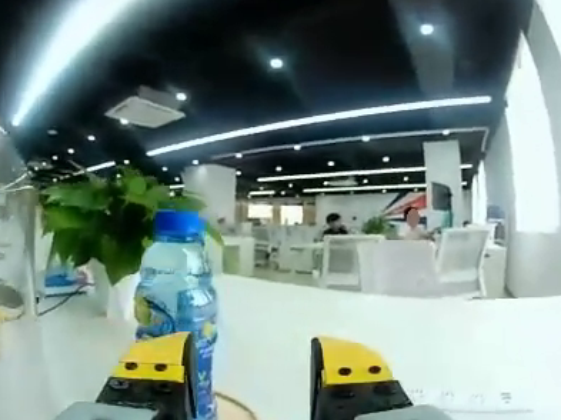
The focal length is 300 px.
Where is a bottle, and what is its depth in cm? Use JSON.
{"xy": [176, 293], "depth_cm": 21.0}
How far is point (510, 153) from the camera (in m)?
2.940
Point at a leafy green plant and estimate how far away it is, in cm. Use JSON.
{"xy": [99, 217], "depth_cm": 48.0}
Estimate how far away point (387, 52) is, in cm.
274.6
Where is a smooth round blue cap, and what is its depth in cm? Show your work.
Location: (173, 222)
Edges: (154, 222), (204, 222)
Size in pixels = 204 - 154 = 50 px
Physical size ~ 4.0 cm
Distance = focal length * physical size / size in pixels = 300 * 4.0 / 50 = 24.0 cm
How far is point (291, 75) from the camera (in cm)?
331.3
